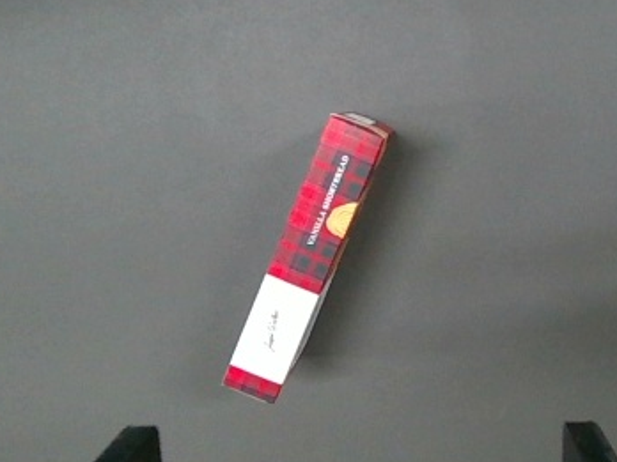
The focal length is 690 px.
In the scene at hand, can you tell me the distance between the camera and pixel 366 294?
56.9cm

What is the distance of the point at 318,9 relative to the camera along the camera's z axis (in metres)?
0.53

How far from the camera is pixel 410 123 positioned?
0.54 meters

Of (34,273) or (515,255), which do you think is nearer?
(515,255)

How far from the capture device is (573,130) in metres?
0.51

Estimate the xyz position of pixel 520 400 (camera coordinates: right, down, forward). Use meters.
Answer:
(0.179, 0.144, 0.567)

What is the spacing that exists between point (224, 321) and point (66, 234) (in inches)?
5.82

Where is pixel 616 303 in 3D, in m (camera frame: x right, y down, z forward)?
(0.251, 0.060, 0.536)

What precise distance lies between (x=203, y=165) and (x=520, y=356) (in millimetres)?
305

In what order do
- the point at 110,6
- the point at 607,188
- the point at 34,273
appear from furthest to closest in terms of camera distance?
the point at 34,273, the point at 110,6, the point at 607,188

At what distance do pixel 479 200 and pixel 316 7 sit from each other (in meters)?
0.20

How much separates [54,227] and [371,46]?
0.987 ft

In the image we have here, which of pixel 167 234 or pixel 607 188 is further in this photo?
pixel 167 234

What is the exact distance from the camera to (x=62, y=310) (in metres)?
0.61

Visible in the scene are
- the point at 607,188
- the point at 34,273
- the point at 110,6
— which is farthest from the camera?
the point at 34,273

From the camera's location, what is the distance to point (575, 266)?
0.54 meters

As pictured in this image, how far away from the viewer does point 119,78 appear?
1.866 feet

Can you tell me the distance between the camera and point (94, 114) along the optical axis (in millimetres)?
578

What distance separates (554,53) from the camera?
0.51m

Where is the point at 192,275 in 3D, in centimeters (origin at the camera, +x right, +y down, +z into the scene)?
(-9.4, 3.6, 59.1)

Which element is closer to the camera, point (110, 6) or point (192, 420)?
point (110, 6)

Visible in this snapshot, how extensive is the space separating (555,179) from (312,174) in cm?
19.9

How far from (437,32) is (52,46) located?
305 mm
